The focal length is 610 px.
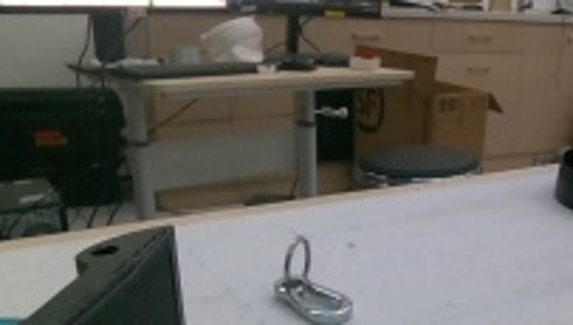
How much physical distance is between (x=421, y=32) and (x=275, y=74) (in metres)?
1.338

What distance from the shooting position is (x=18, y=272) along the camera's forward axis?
1.224 feet

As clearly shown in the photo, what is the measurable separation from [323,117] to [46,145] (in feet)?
3.609

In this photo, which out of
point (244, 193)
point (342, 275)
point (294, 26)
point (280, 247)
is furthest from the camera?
point (244, 193)

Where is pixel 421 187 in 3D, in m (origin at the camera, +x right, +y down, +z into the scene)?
(0.118, 0.022, 0.523)

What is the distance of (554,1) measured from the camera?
344.8 centimetres

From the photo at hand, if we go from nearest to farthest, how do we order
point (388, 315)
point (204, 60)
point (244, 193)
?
1. point (388, 315)
2. point (204, 60)
3. point (244, 193)

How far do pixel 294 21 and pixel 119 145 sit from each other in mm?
971

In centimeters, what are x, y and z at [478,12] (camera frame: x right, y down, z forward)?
(93.8, -73.1, 296.0)

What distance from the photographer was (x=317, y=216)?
456 millimetres

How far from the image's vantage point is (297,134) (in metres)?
2.184

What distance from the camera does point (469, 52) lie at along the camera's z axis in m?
2.974

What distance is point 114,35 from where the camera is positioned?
1776 mm

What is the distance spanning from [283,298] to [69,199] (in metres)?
2.527

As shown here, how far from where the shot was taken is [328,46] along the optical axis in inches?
106.28

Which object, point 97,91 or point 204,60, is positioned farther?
point 97,91

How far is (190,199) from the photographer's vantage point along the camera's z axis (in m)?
2.259

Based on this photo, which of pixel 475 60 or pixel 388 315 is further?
pixel 475 60

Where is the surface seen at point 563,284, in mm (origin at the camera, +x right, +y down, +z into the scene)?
(153, 67, 317)

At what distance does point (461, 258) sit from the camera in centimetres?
36.1

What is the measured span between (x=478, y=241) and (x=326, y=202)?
142 millimetres

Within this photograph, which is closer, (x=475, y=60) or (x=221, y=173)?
(x=221, y=173)

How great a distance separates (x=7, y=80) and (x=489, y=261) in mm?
2819
